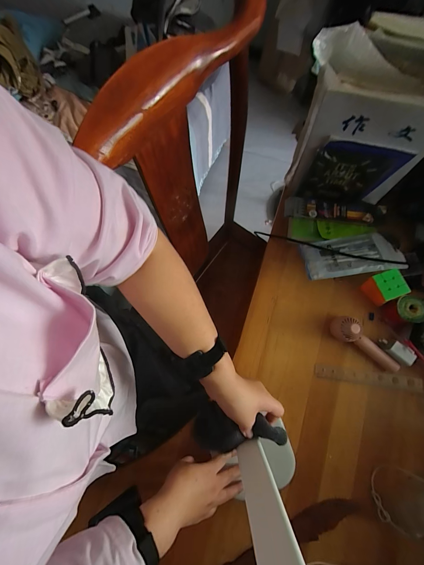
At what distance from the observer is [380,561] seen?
44.3 cm

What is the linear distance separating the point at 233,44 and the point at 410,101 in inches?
10.22

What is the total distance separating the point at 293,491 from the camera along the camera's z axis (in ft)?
1.540

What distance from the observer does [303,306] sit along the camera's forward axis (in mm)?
562

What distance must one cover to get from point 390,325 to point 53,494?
0.617m

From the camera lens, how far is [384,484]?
45.4 centimetres

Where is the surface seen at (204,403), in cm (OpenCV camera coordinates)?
(-1.2, 19.9, 41.3)

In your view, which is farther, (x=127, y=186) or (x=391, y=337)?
(x=391, y=337)

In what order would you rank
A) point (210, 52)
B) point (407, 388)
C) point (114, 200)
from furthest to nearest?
point (407, 388) → point (210, 52) → point (114, 200)

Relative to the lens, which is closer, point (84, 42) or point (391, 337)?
point (391, 337)

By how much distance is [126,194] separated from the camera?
0.787 ft

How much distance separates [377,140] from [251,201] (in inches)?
45.98

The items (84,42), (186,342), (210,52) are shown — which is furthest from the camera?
(84,42)

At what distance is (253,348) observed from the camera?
1.809 ft

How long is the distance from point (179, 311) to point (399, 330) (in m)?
0.499

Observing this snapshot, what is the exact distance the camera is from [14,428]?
0.446ft

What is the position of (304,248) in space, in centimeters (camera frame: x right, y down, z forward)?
(20.9, -7.7, 56.8)

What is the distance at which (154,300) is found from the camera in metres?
0.286

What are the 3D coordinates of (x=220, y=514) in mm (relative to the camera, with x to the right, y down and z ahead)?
(17, 447, 483)

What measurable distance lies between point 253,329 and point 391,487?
0.361 metres

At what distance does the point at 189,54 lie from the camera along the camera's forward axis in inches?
13.50

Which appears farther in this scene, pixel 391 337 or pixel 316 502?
pixel 391 337

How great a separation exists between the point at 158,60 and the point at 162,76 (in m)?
0.016
